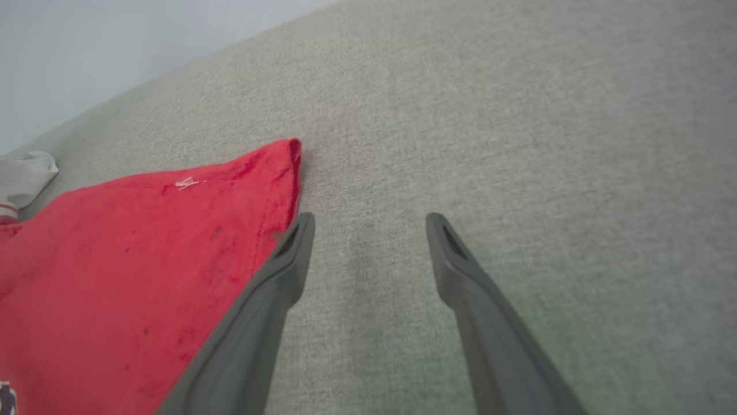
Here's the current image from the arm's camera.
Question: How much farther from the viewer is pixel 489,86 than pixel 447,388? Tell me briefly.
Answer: Pixel 489,86 sits 5.5 centimetres further back.

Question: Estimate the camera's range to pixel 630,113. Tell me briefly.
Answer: 12.4 centimetres from the camera.

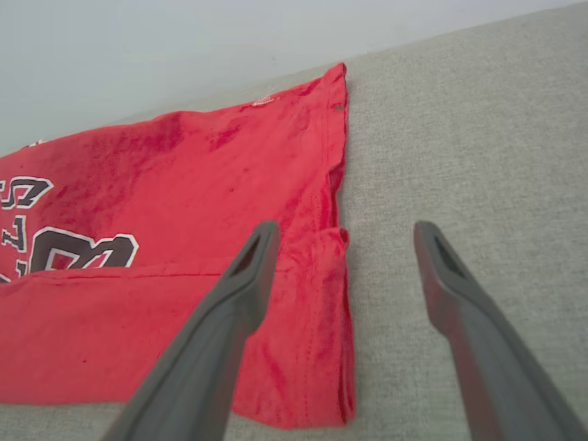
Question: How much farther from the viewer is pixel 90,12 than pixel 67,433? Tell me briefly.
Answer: Pixel 90,12 sits 35.4 centimetres further back.

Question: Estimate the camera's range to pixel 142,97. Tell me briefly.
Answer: 63.3 centimetres from the camera.

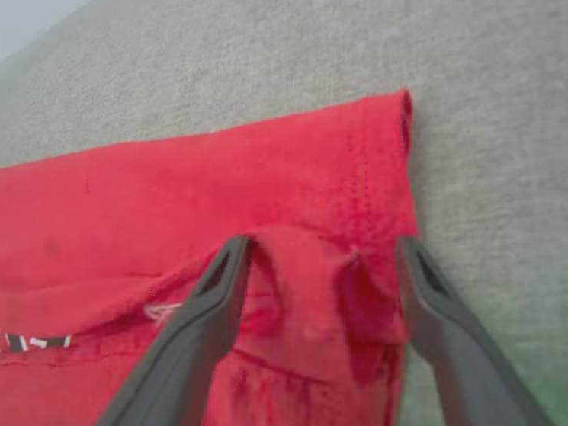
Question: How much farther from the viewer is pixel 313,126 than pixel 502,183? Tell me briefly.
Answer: Pixel 313,126 sits 2.7 centimetres further back.

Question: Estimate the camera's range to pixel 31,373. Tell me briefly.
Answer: 16.9 centimetres from the camera.

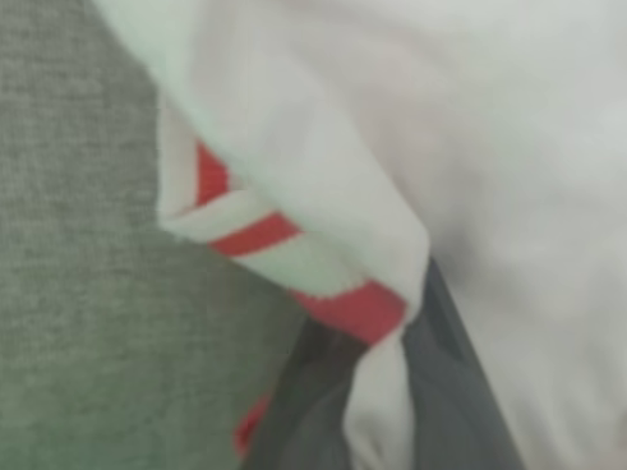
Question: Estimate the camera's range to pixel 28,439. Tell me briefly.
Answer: 9.4 centimetres from the camera.

